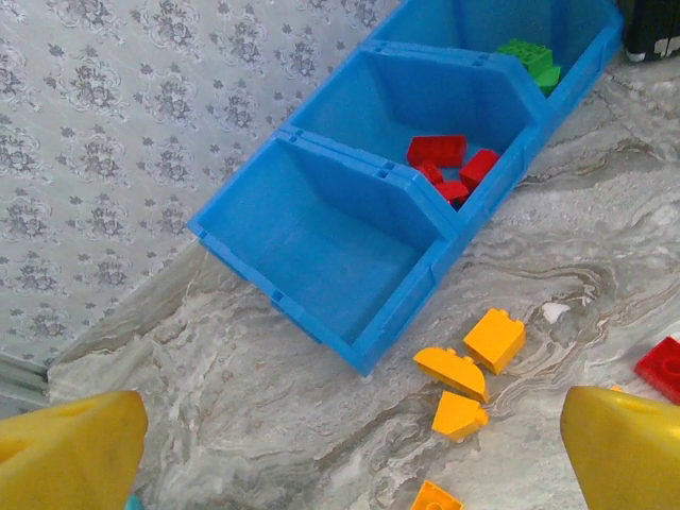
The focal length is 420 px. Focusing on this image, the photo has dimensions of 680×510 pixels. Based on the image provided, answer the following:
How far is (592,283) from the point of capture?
36.3 cm

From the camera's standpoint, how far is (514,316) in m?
0.375

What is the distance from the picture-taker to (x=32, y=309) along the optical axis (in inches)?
22.43

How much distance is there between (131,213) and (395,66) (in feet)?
1.301

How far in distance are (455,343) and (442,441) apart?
0.085 m

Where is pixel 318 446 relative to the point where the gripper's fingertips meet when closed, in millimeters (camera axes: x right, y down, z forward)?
(-26, 141, 289)

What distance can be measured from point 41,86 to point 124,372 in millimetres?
346

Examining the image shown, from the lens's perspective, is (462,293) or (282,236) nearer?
(462,293)

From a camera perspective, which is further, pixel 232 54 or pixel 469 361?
pixel 232 54

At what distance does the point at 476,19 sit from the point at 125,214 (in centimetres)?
53.2

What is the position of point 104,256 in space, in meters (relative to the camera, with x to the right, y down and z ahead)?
(-0.338, 0.001, 0.582)

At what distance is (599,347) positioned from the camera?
33.4 cm

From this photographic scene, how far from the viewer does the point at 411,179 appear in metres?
0.357

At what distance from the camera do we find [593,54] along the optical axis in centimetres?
42.7

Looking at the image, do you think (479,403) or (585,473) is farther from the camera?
(479,403)

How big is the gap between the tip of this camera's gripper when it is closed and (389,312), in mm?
274

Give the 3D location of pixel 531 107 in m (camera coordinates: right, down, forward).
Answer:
(0.179, -0.142, 0.398)

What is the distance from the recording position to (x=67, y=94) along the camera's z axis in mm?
457

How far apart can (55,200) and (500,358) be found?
53.6cm

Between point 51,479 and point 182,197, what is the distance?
573mm

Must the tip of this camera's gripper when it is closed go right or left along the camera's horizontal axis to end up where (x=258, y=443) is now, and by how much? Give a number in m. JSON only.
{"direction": "left", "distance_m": 0.086}

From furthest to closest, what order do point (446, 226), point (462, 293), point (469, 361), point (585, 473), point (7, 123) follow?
point (7, 123)
point (462, 293)
point (446, 226)
point (469, 361)
point (585, 473)

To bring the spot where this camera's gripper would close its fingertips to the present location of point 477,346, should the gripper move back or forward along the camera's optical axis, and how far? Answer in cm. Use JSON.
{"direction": "forward", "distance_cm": 24.9}

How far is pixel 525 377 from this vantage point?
34.4 centimetres

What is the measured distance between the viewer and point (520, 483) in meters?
0.307

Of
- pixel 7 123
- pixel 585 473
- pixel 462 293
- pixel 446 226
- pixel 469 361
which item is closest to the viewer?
pixel 585 473

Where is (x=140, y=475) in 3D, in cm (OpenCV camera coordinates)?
(-21.8, 23.4, 44.0)
